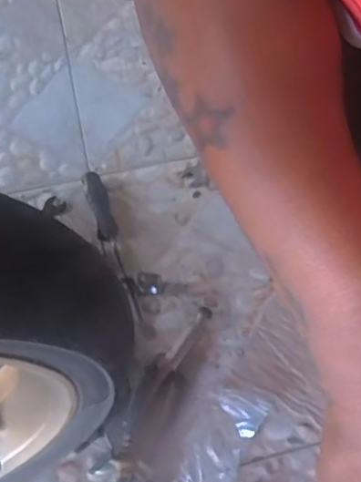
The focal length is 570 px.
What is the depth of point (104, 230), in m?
0.722
